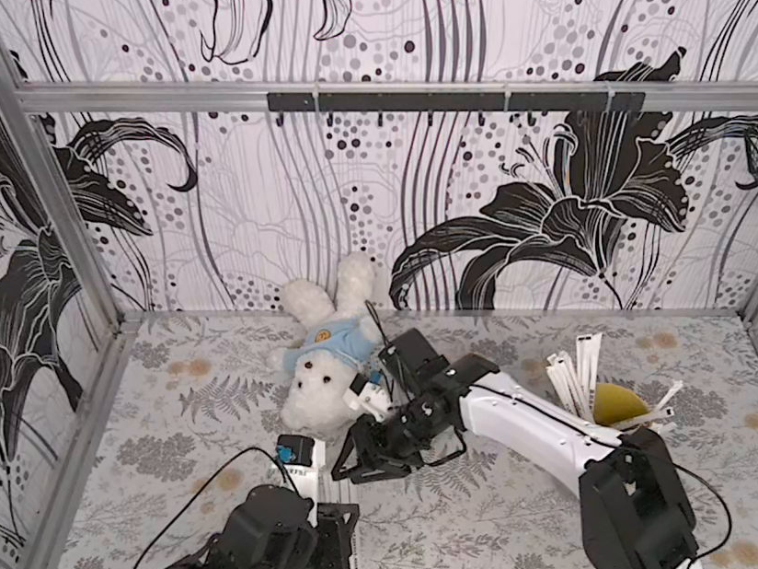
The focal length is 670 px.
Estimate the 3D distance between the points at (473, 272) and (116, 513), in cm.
71.1
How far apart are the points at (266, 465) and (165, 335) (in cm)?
63.3
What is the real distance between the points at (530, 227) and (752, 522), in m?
0.570
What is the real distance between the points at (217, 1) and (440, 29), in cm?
28.9
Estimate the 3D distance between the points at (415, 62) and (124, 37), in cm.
38.7
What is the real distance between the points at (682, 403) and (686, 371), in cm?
8.1
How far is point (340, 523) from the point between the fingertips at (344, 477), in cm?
26.3
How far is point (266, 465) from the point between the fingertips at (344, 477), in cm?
26.7
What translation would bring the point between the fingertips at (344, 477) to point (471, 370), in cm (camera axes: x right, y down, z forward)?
15.8, -14.7, -16.3
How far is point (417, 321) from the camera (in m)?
1.239
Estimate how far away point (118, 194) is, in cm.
106.8
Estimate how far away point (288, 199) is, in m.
1.099
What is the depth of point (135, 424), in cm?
110.5
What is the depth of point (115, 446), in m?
1.062
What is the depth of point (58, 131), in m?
0.990
